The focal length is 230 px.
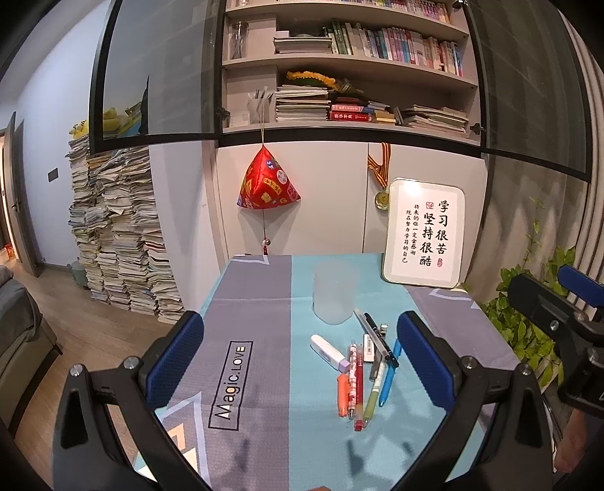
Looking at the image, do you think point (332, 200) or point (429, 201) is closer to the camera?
point (429, 201)

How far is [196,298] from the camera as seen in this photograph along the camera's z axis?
0.907m

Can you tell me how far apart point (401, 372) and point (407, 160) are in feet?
2.238

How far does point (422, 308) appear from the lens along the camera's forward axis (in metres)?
0.413

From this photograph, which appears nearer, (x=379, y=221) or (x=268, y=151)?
(x=268, y=151)

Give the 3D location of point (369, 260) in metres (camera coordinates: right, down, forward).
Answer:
(0.176, 0.036, 0.607)

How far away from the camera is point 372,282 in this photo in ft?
1.668

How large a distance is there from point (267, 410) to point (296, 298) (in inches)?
9.81

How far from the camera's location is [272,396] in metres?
0.260

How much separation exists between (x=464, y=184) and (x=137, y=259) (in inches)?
59.82

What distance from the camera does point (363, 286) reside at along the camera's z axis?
496mm

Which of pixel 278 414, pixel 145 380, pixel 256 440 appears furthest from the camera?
pixel 278 414

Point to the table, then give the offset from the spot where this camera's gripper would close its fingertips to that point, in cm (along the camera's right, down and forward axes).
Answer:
(264, 302), offset (-7.7, 7.7, 32.0)

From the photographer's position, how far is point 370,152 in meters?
0.707

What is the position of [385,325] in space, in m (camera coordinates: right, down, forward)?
(0.144, 0.137, 0.373)

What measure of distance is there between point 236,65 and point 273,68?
137 millimetres

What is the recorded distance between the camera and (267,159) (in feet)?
2.193

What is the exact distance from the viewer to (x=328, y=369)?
0.996ft
